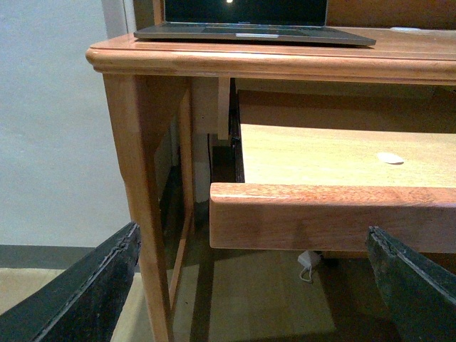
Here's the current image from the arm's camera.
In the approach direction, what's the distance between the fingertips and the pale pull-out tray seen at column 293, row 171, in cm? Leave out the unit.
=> 14.0
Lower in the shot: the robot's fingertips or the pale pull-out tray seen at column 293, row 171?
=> the robot's fingertips
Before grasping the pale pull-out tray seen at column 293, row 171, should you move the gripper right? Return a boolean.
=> true
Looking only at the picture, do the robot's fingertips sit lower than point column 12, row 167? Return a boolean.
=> true
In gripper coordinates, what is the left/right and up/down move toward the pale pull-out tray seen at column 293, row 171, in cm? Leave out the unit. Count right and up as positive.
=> (4.9, -5.3)
